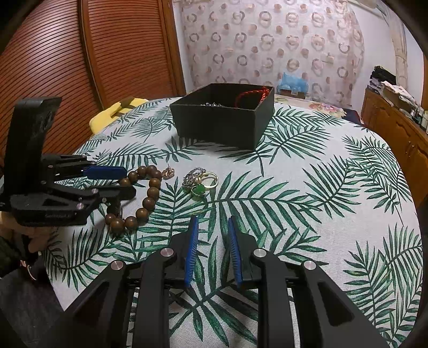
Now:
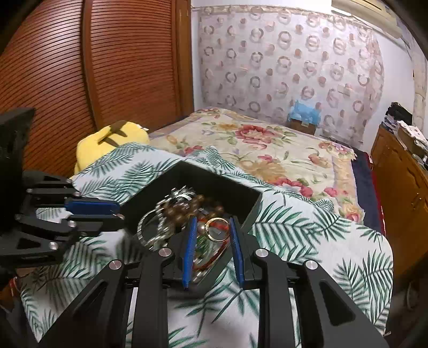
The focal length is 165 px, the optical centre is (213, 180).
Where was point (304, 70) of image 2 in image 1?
[287, 45]
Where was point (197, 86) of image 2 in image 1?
[186, 72]
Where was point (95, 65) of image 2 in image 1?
[96, 55]
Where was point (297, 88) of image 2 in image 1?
[282, 61]
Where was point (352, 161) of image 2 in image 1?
[343, 117]
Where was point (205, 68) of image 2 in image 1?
[193, 54]
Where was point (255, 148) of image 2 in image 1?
hidden
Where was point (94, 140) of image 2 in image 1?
[107, 115]
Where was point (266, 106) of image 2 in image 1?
[255, 81]
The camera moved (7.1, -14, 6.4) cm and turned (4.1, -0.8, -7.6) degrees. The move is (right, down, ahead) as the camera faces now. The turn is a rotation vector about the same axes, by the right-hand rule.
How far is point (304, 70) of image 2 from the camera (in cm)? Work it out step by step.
Same point in image 1: (287, 45)
Lens distortion: too large to triangulate
Depth by eye ~ 129.1 cm
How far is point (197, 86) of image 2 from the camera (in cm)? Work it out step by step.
Same point in image 1: (186, 72)
Lens distortion: too large to triangulate
Depth by eye ~ 202.2 cm
